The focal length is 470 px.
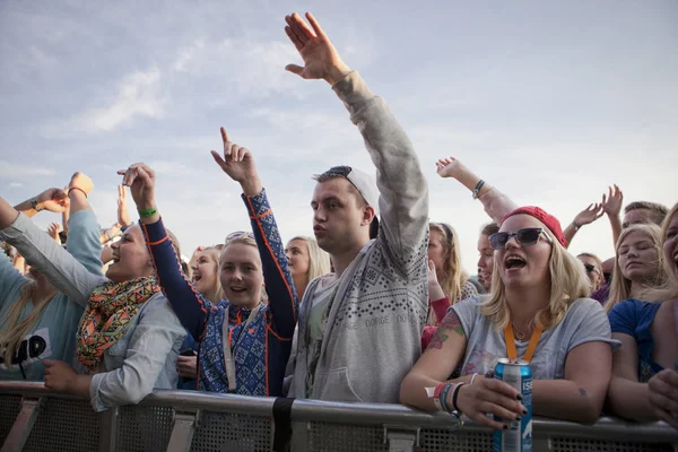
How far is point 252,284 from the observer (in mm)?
2906

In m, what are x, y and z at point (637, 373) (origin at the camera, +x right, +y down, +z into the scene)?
(1.29, 0.64, 2.02)

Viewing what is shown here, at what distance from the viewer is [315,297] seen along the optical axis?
2.65m

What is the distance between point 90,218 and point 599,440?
144 inches

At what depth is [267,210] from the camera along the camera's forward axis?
2537 millimetres

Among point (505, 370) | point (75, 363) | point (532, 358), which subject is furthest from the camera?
point (75, 363)

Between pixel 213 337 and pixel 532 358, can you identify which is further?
pixel 213 337

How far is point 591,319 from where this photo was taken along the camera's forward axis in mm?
2066

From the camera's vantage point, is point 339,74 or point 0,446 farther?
point 0,446

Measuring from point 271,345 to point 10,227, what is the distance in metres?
1.83

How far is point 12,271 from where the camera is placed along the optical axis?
12.2 feet

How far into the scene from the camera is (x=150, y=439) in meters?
2.20

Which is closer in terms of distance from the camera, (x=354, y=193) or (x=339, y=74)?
(x=339, y=74)

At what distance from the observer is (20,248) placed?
117 inches

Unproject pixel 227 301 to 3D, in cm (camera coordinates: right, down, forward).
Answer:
(-73, 49, 305)

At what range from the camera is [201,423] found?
6.80ft

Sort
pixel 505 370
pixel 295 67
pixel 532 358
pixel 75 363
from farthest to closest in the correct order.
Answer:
1. pixel 75 363
2. pixel 295 67
3. pixel 532 358
4. pixel 505 370

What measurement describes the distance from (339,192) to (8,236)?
2116 mm

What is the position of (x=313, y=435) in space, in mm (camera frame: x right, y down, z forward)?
(-103, 850, 1897)

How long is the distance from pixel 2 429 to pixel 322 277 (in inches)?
80.1

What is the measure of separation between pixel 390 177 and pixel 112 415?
1788mm

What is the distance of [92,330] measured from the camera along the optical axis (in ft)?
9.17

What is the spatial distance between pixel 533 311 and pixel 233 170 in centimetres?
169
